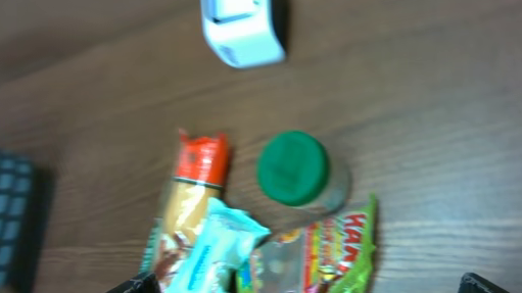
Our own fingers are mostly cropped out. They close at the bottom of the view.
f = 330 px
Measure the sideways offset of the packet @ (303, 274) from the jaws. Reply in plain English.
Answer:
Close to 3 mm left.
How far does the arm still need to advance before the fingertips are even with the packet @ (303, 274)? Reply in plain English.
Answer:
148 mm in the pointing direction.
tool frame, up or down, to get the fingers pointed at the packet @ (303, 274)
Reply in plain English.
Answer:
It's down.
